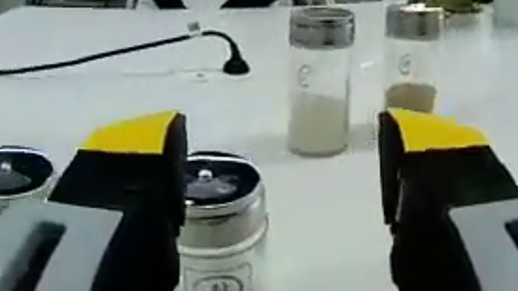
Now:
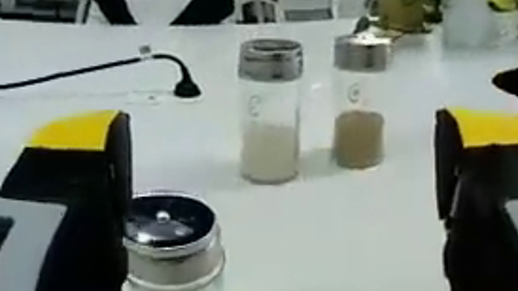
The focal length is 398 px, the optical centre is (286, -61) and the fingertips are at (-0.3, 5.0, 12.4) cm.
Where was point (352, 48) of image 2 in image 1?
[404, 15]
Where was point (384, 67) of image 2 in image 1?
[437, 35]
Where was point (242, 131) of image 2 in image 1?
[291, 102]
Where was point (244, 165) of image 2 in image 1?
[292, 138]
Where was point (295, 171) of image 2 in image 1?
[345, 143]
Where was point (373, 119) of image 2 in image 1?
[424, 91]
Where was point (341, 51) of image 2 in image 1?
[393, 19]
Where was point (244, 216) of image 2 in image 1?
[291, 188]
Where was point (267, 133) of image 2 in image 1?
[316, 104]
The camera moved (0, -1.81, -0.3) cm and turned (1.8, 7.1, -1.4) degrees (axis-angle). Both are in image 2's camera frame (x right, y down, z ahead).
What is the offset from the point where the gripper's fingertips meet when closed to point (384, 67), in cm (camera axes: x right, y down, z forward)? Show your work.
Same point in image 1: (437, 35)
Lens distortion: large, but it mostly cancels out here
With the camera's turn undone = (437, 35) rotated by (-1.8, -7.1, 1.4) degrees = (381, 47)
Disparity in y = 47 − 67 = -20 px
Pixels from centre = 47 − (-61) = 108 px
Depth = (focal length × move down − pixels from centre × move ahead) / disparity = (398 × (-1.81) − 108 × (-0.3)) / (-20) = (-720.38 − (-32.4)) / (-20) = -687.98 / (-20) = 34.4 cm
Right of the camera ≈ 9.1 cm
Down from the camera ≈ 11.7 cm
Offset = (right, down, depth) − fingertips = (9.1, 11.7, 34.4) − (-0.3, 5.0, 12.4) = (9.4, 6.7, 22.0) cm
Between the fingers? no
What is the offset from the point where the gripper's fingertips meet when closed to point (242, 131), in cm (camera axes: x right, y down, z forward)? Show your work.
Same point in image 1: (291, 102)
Lens distortion: too large to triangulate
Depth ≈ 30.7 cm
Right of the camera ≈ -3.7 cm
Down from the camera ≈ 16.2 cm
Offset = (right, down, depth) − fingertips = (-3.7, 16.2, 30.7) − (-0.3, 5.0, 12.4) = (-3.4, 11.2, 18.3) cm
Between the fingers? no
